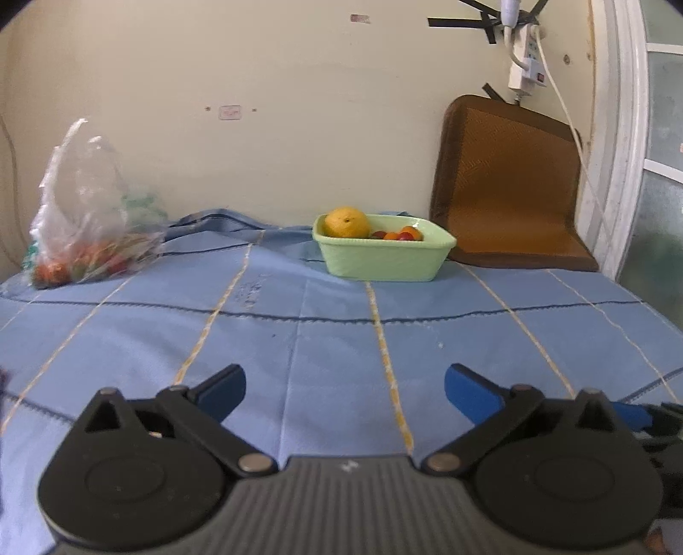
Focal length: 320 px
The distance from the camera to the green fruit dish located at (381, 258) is 35.4 centimetres.
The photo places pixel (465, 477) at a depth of 5.6 centimetres.
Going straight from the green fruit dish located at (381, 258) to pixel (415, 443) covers 22.1 centimetres.
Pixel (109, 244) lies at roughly 34.7 centimetres from the camera.
